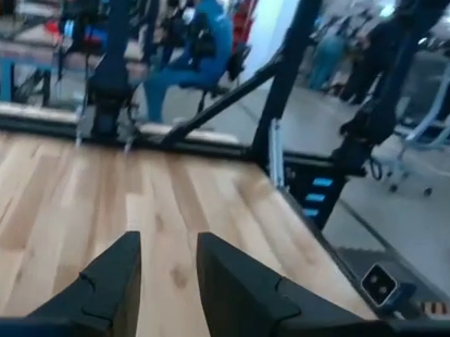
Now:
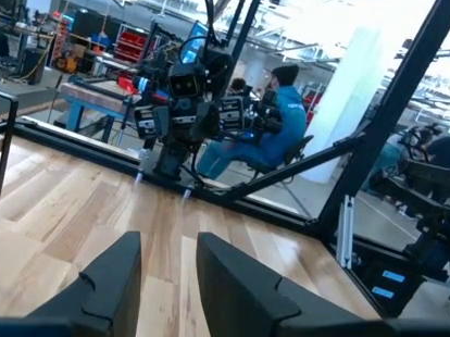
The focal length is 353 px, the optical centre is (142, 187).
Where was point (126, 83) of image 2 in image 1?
[53, 27]
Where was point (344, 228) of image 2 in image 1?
[273, 151]
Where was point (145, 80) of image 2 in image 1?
[71, 23]
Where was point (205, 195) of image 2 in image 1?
[146, 144]
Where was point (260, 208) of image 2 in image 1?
[199, 145]
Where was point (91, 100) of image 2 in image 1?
[20, 57]
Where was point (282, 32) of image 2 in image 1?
out of view
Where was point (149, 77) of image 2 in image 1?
[75, 19]
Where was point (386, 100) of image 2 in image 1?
[297, 22]
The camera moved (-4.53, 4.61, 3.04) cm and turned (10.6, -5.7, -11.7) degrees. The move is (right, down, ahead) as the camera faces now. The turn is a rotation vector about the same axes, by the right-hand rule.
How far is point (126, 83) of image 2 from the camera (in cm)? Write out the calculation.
Same point in image 1: (53, 27)
Lens distortion: small
Corrected for the turn = (53, 27) rotated by (-10.6, 5.7, 11.7) degrees = (119, 92)
Shift in y = 92 − 83 = 9 px, too small to triangulate
Depth ≈ 235.1 cm
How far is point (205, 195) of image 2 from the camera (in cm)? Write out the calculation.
Same point in image 1: (146, 144)
Lens distortion: small
Corrected for the turn = (146, 144) rotated by (-10.6, 5.7, 11.7) degrees = (183, 214)
Shift in x = 183 − 205 = -22 px
Pixels from centre = 183 − 142 = 41 px
Depth = (focal length × move right − pixels from centre × move ahead) / shift = (353 × (-4.53) − 41 × 3.04) / (-22) = (-1599.09 − 124.64) / (-22) = -1723.73 / (-22) = 78.4 cm
